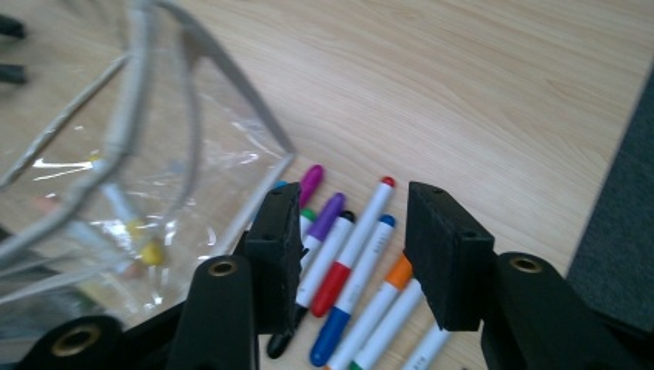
Input: Tell me the distance between the camera and the red-capped marker at (350, 247).
Output: Approx. 288 mm.
Input: How far into the scene is the spot at (421, 136), counting from the camera?
Output: Approx. 331 mm.
Input: What is the true 3D distance from the red-capped marker at (350, 247) to the spot at (168, 252)?
Output: Approx. 169 mm.
Input: Estimate the distance that separates the spot at (387, 151) and the spot at (444, 247).
Output: Approx. 259 mm.
Input: Let me know the depth of the spot at (350, 16).
Output: Approx. 386 mm.
Input: From this vantage point, how far off is the spot at (168, 252)?
Output: Approx. 310 mm.
Input: Give an estimate of the distance between the spot at (421, 136) and the spot at (441, 40).
Output: Approx. 120 mm.
